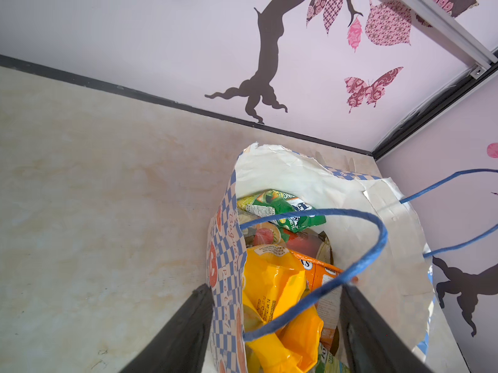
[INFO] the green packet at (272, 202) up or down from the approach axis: down
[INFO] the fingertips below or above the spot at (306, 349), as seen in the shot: above
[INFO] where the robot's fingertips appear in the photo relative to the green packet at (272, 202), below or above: below
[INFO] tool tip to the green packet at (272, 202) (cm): 25.9
